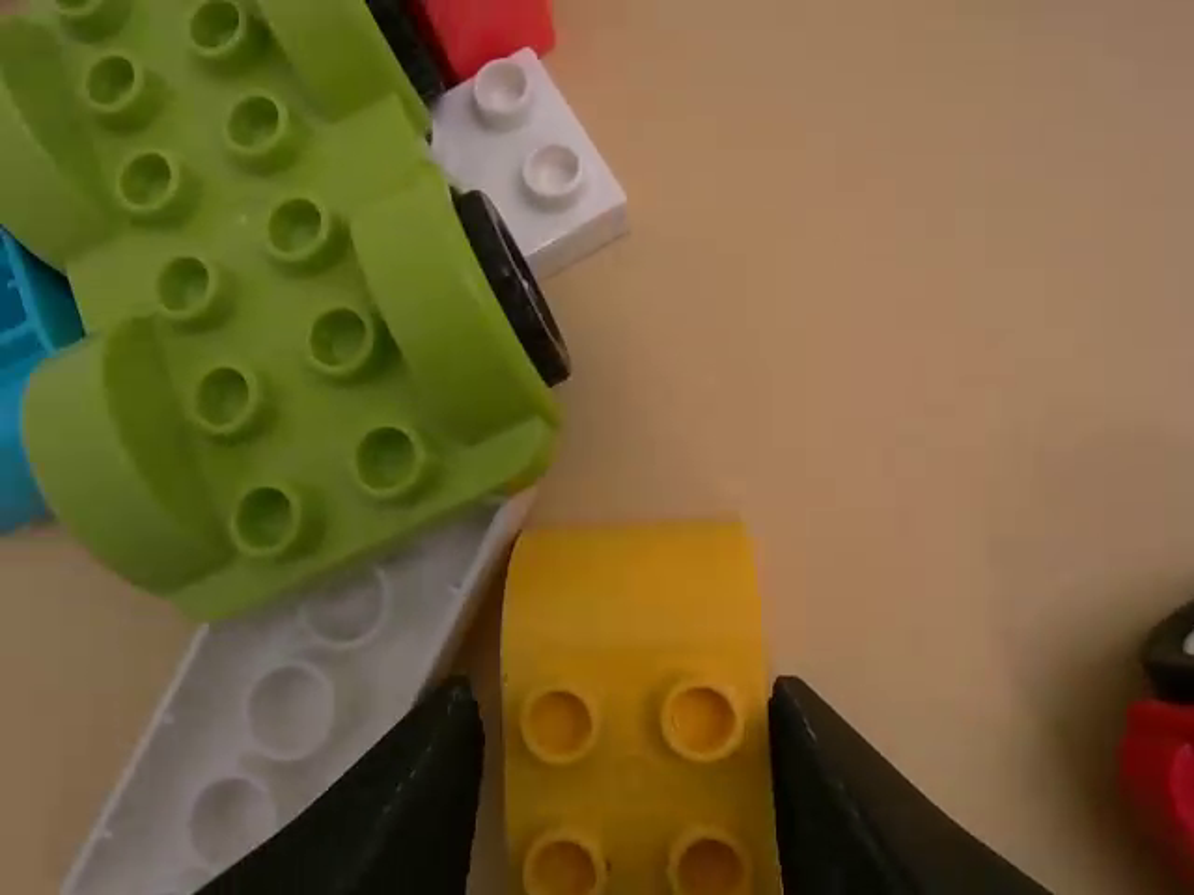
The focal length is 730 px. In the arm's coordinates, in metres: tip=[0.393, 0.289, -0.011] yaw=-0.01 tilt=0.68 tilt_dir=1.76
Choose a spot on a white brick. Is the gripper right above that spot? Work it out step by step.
White brick: pixel (532, 165)
Where the gripper would land: (616, 718)
Offset right in the picture ≈ -0.012 m
Offset up in the picture ≈ 0.079 m
Picture right, in the arm's axes = (cos(yaw), sin(yaw)) = (cos(-0.01), sin(-0.01)) = (1.000, -0.010)
Picture up, in the arm's axes = (-sin(yaw), cos(yaw)) = (0.010, 1.000)
Move = offset right · picture right + offset up · picture up = -0.012 · (1.000, -0.010) + 0.079 · (0.010, 1.000) = (-0.011, 0.079) m
New position = tip + move = (0.393, 0.289) + (-0.011, 0.079) = (0.382, 0.368) m
Length of the move = √((-0.011)² + 0.079²) = 0.080 m
Lined up (within 0.02 m)? 0.080 ≥ 0.02, so no
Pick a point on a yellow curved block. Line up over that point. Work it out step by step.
Yellow curved block: pixel (637, 618)
Where the gripper would land: (616, 718)
Offset right in the picture ≈ 0.004 m
Offset up in the picture ≈ 0.013 m
Picture right, in the arm's axes = (cos(yaw), sin(yaw)) = (cos(-0.01), sin(-0.01)) = (1.000, -0.010)
Picture up, in the arm's axes = (-sin(yaw), cos(yaw)) = (0.010, 1.000)
Move = offset right · picture right + offset up · picture up = 0.004 · (1.000, -0.010) + 0.013 · (0.010, 1.000) = (0.004, 0.013) m
New position = tip + move = (0.393, 0.289) + (0.004, 0.013) = (0.397, 0.302) m
Length of the move = √(0.004² + 0.013²) = 0.014 m
Lined up before the move (within 0.02 m)? 0.014 < 0.02, so yes
